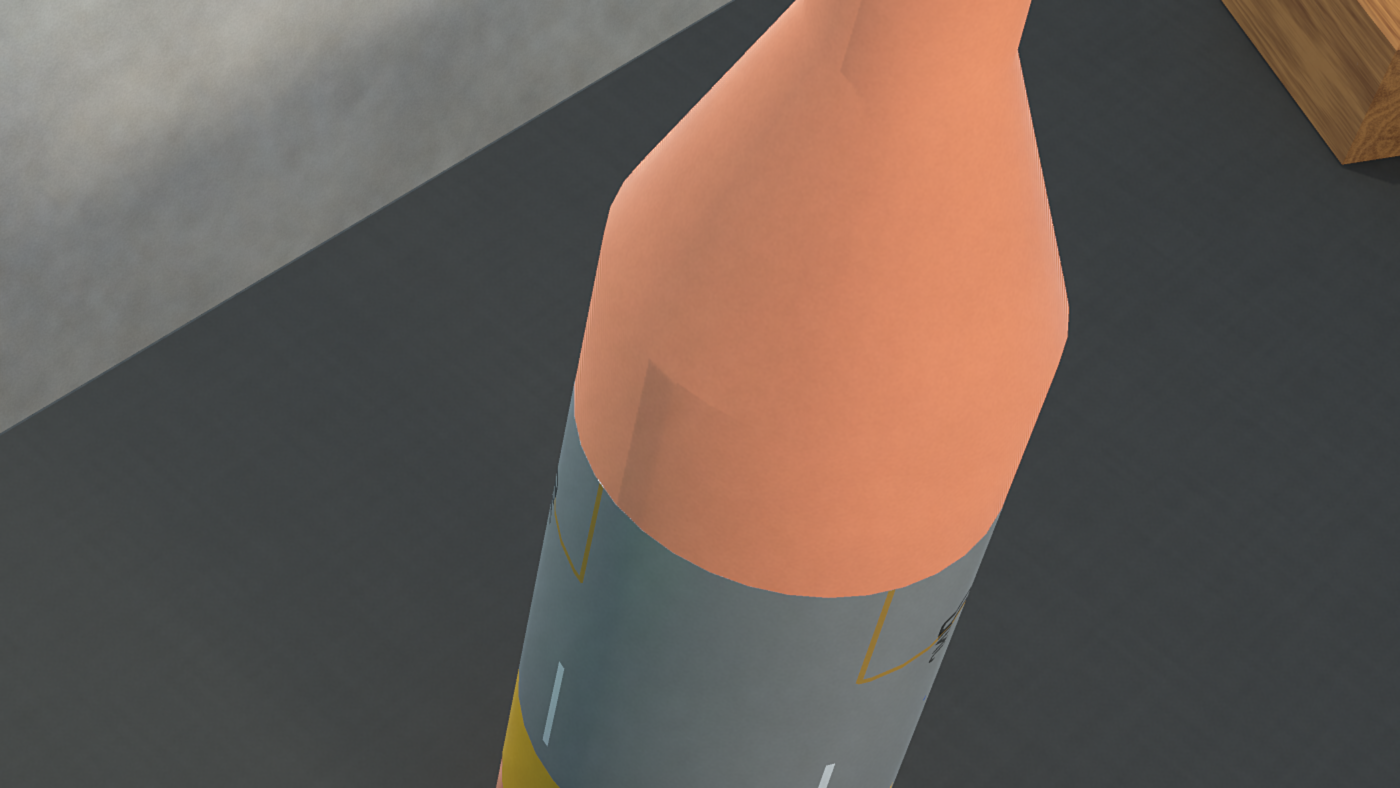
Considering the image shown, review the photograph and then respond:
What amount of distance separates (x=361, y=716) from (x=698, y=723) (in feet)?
0.471

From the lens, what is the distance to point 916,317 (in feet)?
1.256

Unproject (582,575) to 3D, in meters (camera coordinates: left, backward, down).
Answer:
(0.020, -0.443, 0.031)

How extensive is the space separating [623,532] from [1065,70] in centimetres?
37.3

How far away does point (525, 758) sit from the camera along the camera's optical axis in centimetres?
49.3

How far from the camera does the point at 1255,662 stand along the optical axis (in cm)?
62.0

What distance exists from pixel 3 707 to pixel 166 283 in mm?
405

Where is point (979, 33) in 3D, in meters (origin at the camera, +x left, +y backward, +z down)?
(-0.039, -0.361, -0.050)

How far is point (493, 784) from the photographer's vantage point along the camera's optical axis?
56.1cm

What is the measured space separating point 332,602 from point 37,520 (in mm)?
70

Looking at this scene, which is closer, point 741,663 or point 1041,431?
point 741,663

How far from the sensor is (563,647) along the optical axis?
0.459m

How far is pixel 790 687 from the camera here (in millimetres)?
435

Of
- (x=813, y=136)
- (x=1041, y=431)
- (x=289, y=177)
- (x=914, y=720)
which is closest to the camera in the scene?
(x=813, y=136)

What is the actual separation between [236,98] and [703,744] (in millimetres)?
512

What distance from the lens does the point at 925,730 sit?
0.590 metres

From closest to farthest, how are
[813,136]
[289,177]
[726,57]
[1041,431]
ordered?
1. [813,136]
2. [1041,431]
3. [726,57]
4. [289,177]

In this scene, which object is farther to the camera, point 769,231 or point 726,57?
point 726,57

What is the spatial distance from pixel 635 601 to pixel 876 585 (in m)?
0.042

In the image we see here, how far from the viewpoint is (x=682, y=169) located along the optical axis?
0.395 metres

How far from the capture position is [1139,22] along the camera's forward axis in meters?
0.779

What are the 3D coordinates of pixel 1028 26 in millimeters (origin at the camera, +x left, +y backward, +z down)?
(-97, -769, -109)

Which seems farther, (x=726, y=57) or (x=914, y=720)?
(x=726, y=57)
